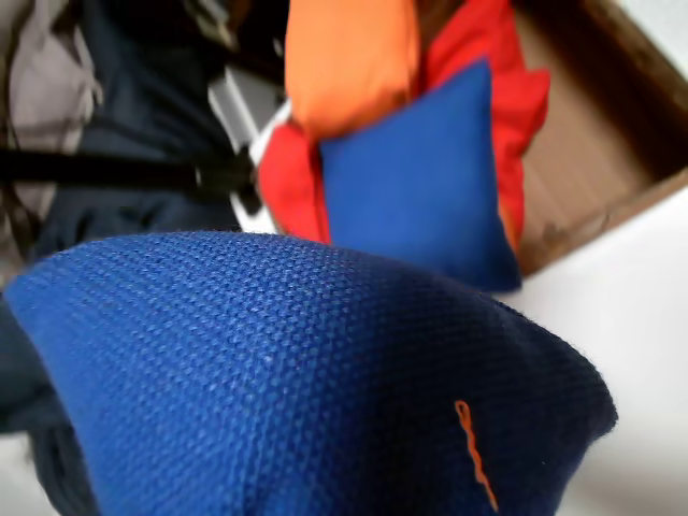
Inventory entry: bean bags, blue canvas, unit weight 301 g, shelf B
> Report the depth value at the spot at pixel (600, 268). (Unit: inches)
Around 8.7 inches.
> Distance from camera: which is greater, the box floor seen at (586, 149) or the spot at pixel (10, 498)?
The spot at pixel (10, 498).
> What's the range from the camera to the spot at pixel (507, 183)? (Unit: inches)
Around 7.8 inches.
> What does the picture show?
A blue fabric bag with a loose orange thread is close to the camera, with more blue, orange and red bags behind it beside a wooden box or tray.
> How far back from the lens is the spot at pixel (406, 139)? (Unit: inches)
Around 6.2 inches.
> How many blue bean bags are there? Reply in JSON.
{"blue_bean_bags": 2}
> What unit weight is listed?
301 g
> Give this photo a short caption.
Colourful bean bags near a wooden tray
